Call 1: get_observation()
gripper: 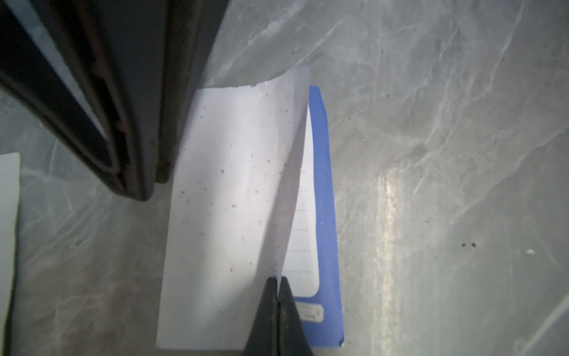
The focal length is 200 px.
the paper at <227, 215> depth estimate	106 mm.
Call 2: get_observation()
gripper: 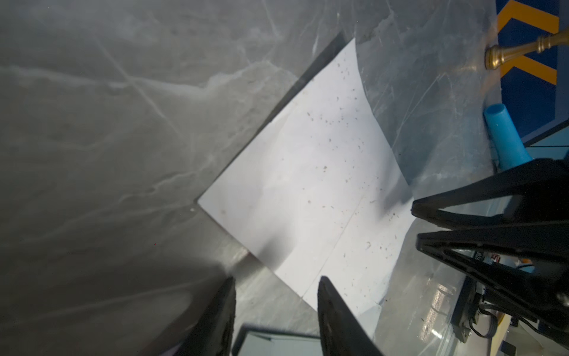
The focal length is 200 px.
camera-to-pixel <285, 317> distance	116 mm.
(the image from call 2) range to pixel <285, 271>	113 mm.
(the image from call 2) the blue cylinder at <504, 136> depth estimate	299 mm.
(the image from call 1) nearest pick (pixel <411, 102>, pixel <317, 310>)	Pixel <317, 310>.
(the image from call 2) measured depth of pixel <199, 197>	85 mm.
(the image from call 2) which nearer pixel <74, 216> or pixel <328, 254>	Pixel <74, 216>.
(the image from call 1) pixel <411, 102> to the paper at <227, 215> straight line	119 mm.
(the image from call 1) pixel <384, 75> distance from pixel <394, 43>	23 mm.
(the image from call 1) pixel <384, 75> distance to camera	119 mm.
